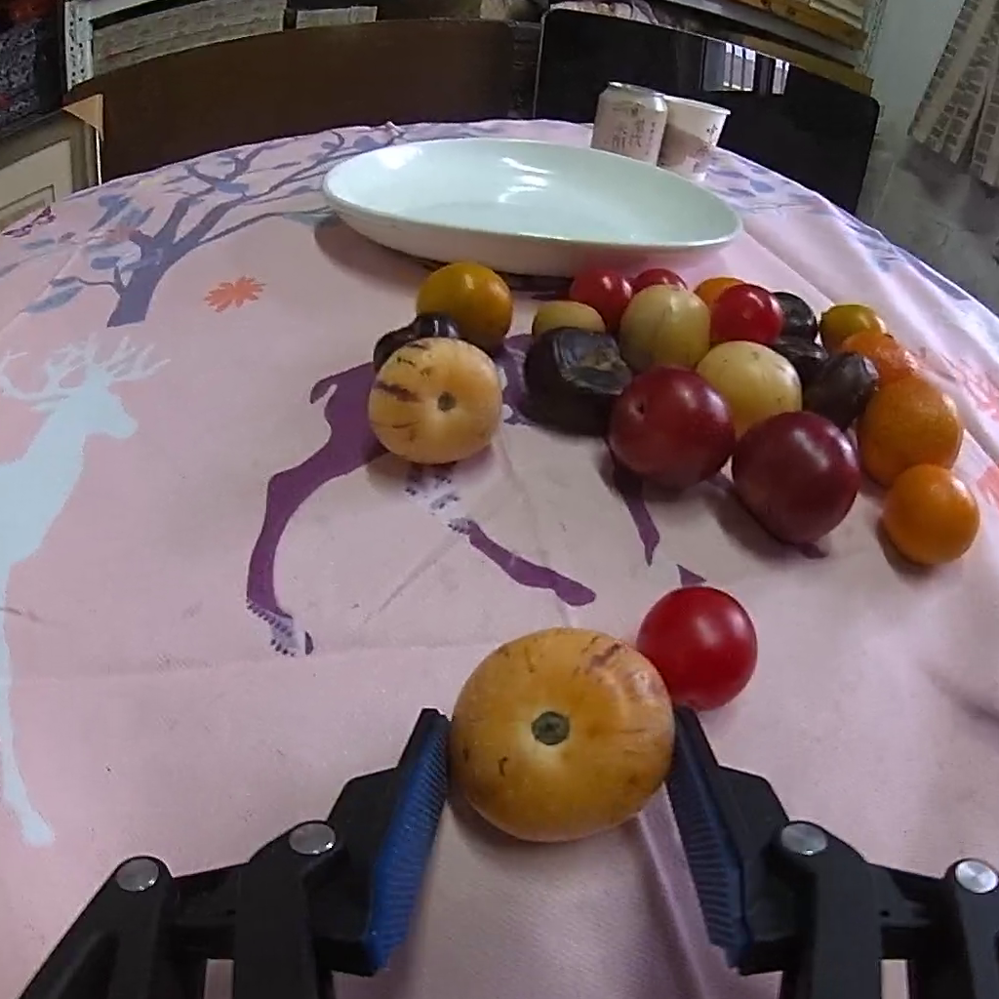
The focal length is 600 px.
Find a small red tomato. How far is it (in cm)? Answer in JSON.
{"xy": [696, 633], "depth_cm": 13.3}
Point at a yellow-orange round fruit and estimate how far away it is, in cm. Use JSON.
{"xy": [560, 726], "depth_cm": 10.5}
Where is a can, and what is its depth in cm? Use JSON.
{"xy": [630, 113], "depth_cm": 41.7}
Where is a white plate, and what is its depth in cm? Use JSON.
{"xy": [511, 206], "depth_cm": 34.8}
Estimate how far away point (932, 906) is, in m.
0.063
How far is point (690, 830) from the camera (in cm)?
9.4
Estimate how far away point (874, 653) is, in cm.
16.4
